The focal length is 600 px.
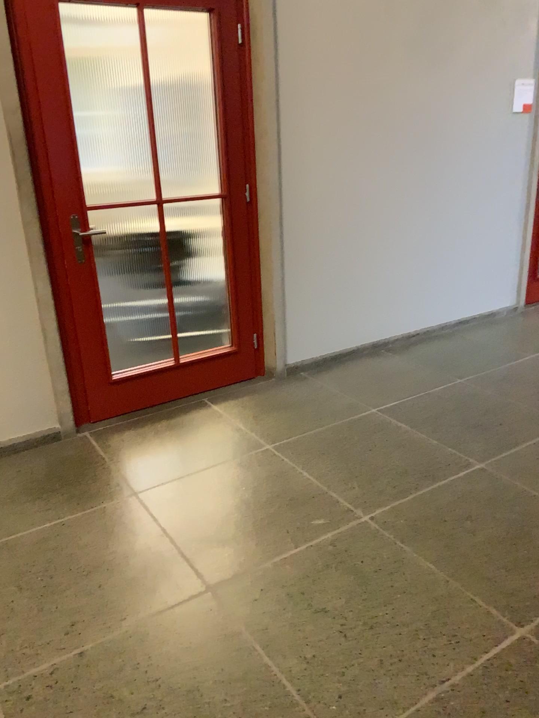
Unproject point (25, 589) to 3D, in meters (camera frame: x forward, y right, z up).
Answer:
(1.99, -0.81, -0.79)

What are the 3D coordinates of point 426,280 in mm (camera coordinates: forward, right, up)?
(4184, 1110, 496)

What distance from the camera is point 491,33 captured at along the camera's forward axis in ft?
12.8

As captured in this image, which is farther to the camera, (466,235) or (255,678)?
(466,235)

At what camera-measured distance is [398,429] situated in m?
2.97

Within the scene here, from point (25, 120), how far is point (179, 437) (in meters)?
1.59

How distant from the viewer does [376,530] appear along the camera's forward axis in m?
2.22

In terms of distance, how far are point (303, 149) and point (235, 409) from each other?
1.51 metres

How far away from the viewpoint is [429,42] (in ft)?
11.9

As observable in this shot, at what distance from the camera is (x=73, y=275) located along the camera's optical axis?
2898mm

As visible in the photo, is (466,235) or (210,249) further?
(210,249)

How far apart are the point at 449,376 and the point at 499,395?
37cm

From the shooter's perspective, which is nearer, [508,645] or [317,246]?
[508,645]

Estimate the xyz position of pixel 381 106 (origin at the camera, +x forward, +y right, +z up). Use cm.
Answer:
(357, 68, 146)

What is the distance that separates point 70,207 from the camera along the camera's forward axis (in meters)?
2.79

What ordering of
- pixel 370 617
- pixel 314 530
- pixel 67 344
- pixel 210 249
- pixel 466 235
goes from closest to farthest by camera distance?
pixel 370 617 → pixel 314 530 → pixel 67 344 → pixel 466 235 → pixel 210 249

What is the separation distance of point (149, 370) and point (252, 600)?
1681mm

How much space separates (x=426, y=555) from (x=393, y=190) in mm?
2453

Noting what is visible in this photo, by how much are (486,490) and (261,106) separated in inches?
87.1

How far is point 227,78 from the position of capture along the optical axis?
10.2ft

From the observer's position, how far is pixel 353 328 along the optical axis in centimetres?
393

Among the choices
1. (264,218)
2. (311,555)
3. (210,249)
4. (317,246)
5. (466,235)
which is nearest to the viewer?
(311,555)

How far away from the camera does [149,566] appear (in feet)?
6.79
